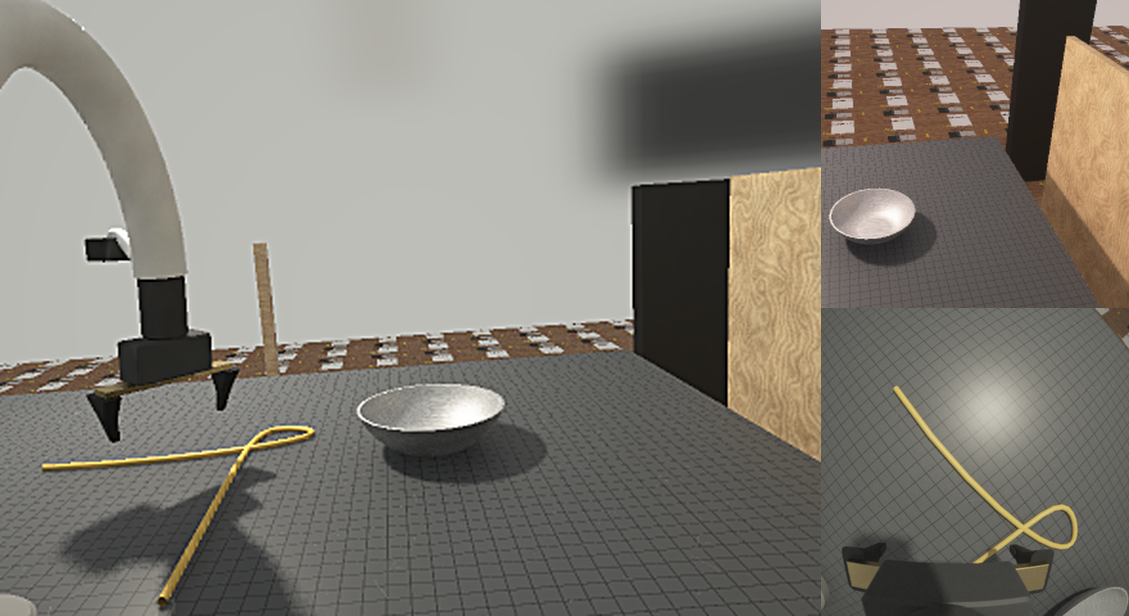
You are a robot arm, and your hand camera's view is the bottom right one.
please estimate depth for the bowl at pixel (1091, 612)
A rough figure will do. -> 0.23 m
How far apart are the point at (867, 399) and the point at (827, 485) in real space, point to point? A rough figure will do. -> 0.12 m
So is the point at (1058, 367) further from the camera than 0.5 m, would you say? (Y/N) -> N
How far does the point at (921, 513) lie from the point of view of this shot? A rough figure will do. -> 0.21 m
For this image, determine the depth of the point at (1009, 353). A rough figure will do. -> 0.22 m
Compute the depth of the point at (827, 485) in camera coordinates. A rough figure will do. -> 0.20 m
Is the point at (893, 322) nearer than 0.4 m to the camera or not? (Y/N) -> Y
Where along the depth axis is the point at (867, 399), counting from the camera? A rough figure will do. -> 0.20 m
